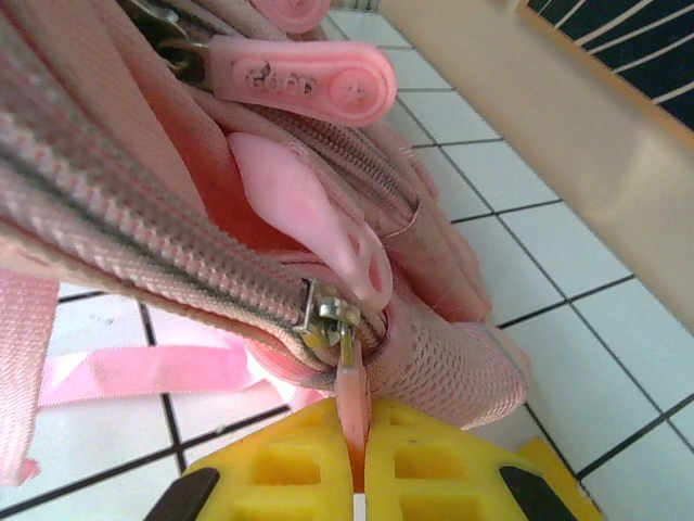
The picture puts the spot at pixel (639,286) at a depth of 0.381 m.
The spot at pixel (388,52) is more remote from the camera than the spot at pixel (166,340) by 0.316 m.
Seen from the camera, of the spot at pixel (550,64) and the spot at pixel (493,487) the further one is the spot at pixel (550,64).
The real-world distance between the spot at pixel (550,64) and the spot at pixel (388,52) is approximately 0.206 m.
